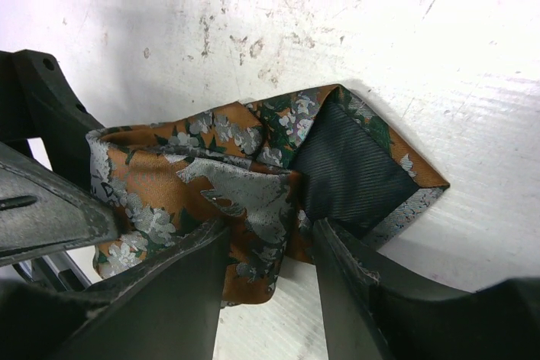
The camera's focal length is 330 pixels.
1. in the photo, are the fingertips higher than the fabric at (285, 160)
No.
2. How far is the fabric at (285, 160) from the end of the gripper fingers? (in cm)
3.0 centimetres.
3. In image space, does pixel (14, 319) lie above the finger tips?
No.
